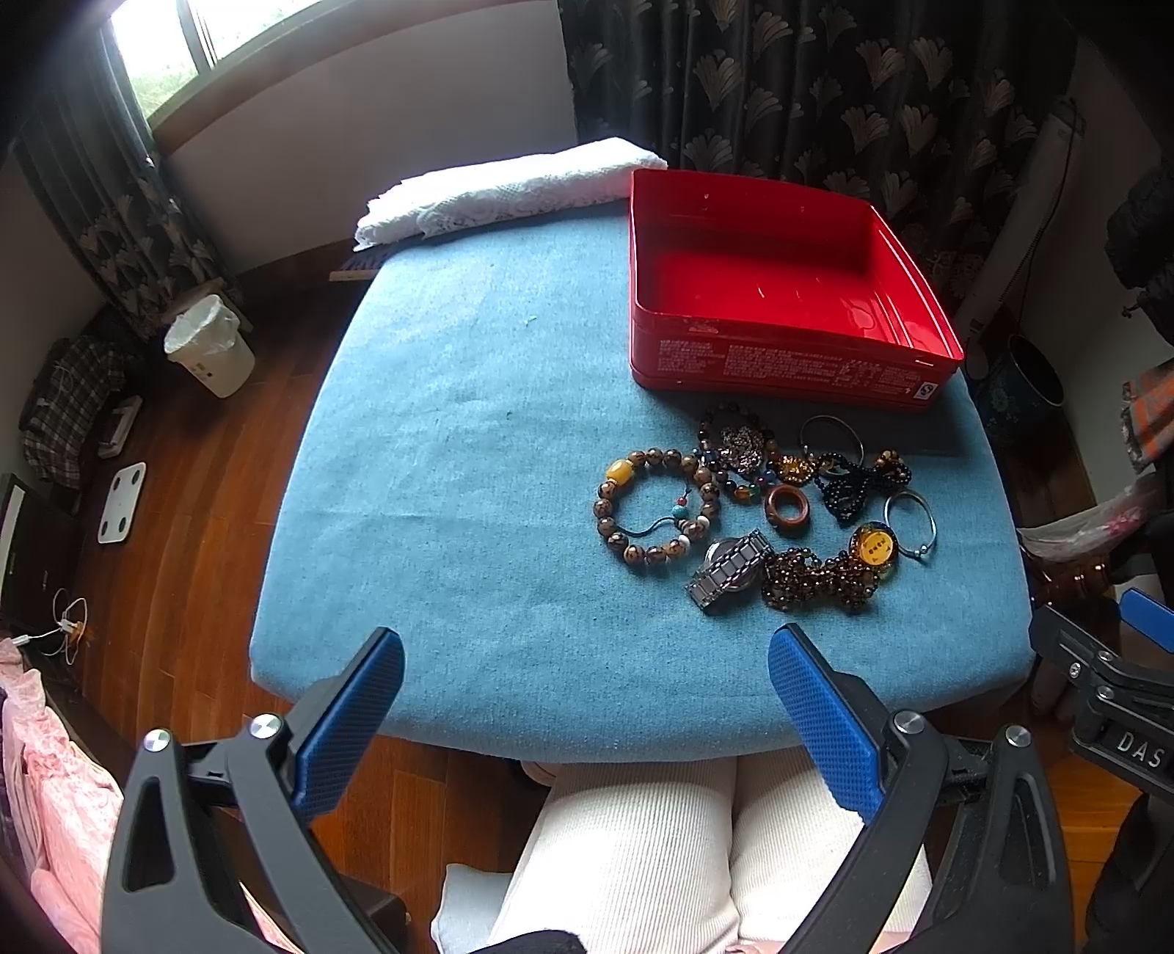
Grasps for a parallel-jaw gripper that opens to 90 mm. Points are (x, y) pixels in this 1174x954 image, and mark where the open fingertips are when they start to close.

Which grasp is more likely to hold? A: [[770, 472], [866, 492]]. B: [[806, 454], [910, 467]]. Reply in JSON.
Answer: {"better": "B", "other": "slips"}

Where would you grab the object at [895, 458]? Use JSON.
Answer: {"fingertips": [[803, 461], [913, 484]]}

